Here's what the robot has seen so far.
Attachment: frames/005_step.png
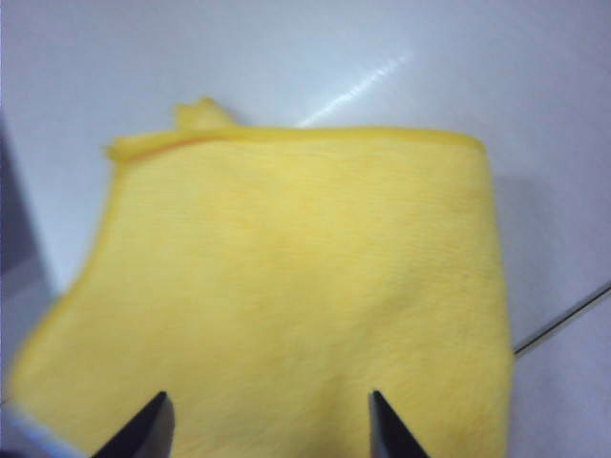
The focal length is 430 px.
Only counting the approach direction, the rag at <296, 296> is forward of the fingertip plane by 0.062 m.
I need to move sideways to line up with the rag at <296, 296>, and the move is 0.002 m to the right.
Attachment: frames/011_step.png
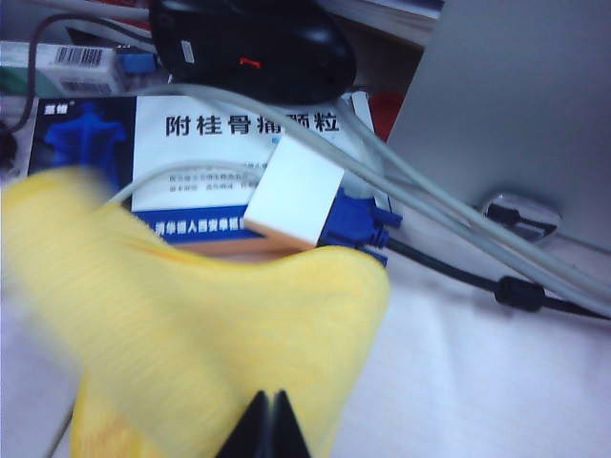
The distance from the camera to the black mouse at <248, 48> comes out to 0.231 m.
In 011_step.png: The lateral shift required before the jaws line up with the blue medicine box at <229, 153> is 0.040 m to the left.
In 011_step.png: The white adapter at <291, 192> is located 0.138 m from the end effector's fingertips.
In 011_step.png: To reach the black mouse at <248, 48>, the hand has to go left.
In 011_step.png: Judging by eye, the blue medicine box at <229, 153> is 0.243 m from the camera.
